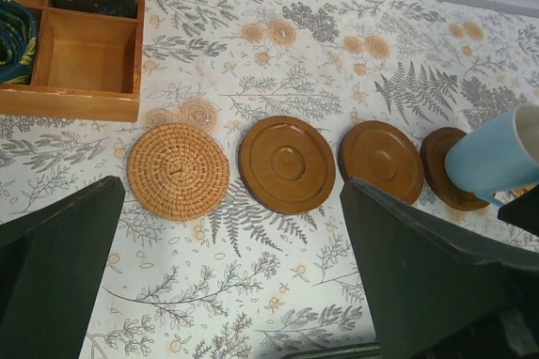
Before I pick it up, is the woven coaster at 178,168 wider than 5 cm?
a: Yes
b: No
a: Yes
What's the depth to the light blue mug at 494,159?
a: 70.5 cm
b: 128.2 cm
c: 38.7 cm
c: 38.7 cm
